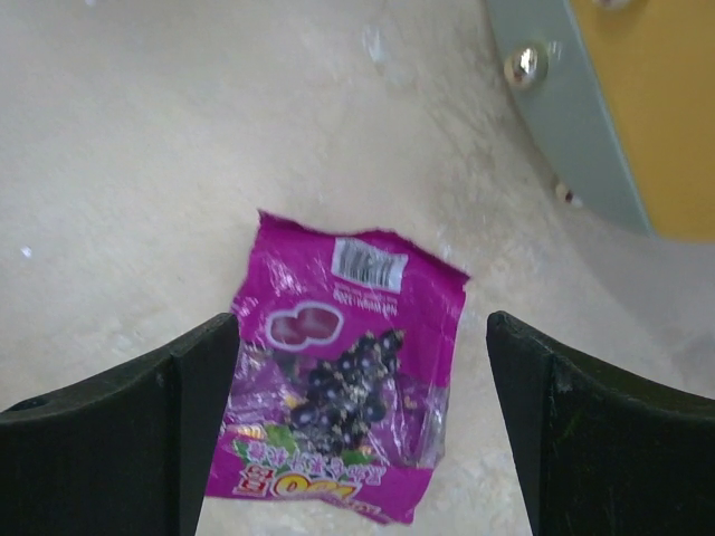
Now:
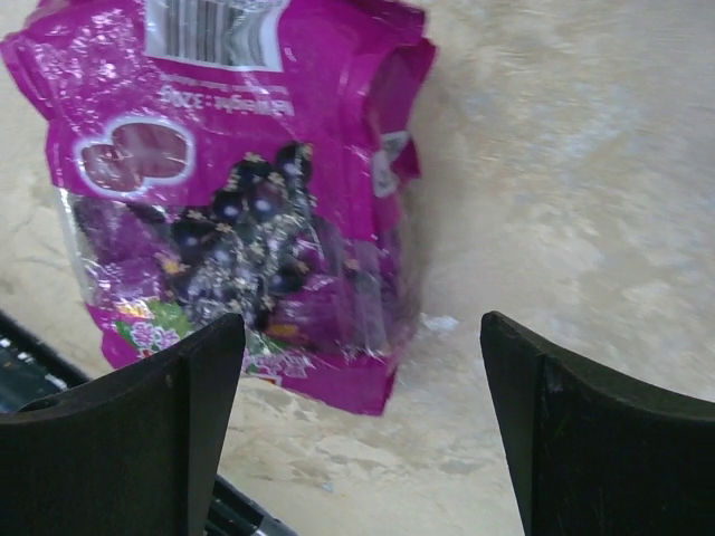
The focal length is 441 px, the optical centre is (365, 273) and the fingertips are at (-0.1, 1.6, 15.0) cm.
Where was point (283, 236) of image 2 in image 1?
[375, 384]
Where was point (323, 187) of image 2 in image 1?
[410, 353]
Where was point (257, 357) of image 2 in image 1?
[349, 468]
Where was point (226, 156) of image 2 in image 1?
[355, 332]
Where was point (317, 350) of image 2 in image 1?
[391, 463]
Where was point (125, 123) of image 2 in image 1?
[309, 306]
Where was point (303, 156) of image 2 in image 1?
[396, 337]
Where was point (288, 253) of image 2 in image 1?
[378, 395]
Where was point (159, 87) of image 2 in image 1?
[332, 290]
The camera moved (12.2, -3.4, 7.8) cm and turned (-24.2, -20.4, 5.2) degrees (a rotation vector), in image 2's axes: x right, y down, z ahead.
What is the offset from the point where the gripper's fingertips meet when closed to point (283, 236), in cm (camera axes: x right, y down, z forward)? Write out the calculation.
In image 1: (375, 384)
Lens distortion: small
Corrected for the turn = (375, 384) rotated by (24.2, 20.4, -5.2) degrees = (543, 185)
Parallax in x = 543 - 283 = 260 px
Pixels from centre = 543 - 365 = 178 px
Depth = (focal length * move right - pixels from centre * move ahead) / parallax = (441 * 12.2 - 178 * 7.8) / 260 = (5380.2 - 1388.4) / 260 = 3991.8 / 260 = 15.4 cm
Right of the camera = (x - centre x) * depth / focal length = (283 - 365) * 15.4 / 441 = -2.9 cm
Down from the camera = (y - centre y) * depth / focal length = (236 - 273) * 15.4 / 441 = -1.3 cm
From the fingertips = (right, down, depth) - fingertips = (-2.9, -1.3, 15.4) - (-0.1, 1.6, 15.0) = (-2.8, -2.9, 0.4) cm
Between the fingers? no
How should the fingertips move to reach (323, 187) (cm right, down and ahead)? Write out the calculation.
In image 1: (410, 353)
Lens distortion: small
Corrected for the turn = (410, 353) rotated by (24.2, 20.4, -5.2) degrees = (586, 147)
Parallax in x = 586 - 323 = 263 px
Pixels from centre = 586 - 365 = 221 px
Depth = (focal length * move right - pixels from centre * move ahead) / parallax = (441 * 12.2 - 221 * 7.8) / 263 = (5380.2 - 1723.8) / 263 = 3656.4 / 263 = 13.9 cm
Right of the camera = (x - centre x) * depth / focal length = (323 - 365) * 13.9 / 441 = -1.3 cm
Down from the camera = (y - centre y) * depth / focal length = (187 - 273) * 13.9 / 441 = -2.7 cm
From the fingertips = (right, down, depth) - fingertips = (-1.3, -2.7, 13.9) - (-0.1, 1.6, 15.0) = (-1.2, -4.3, -1.1) cm
Between the fingers? no
